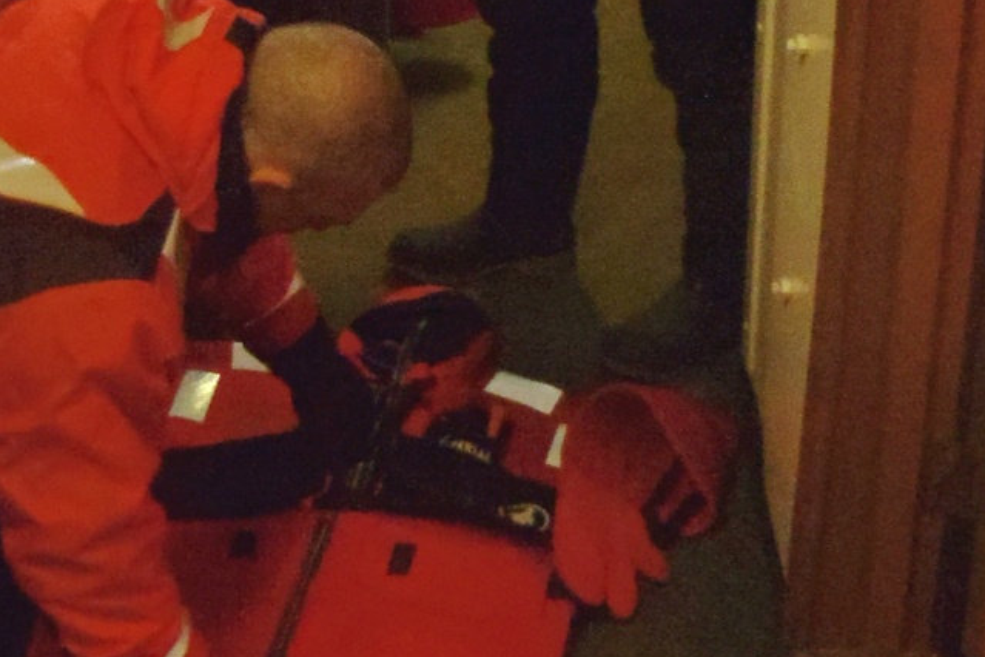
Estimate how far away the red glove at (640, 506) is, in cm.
190.3
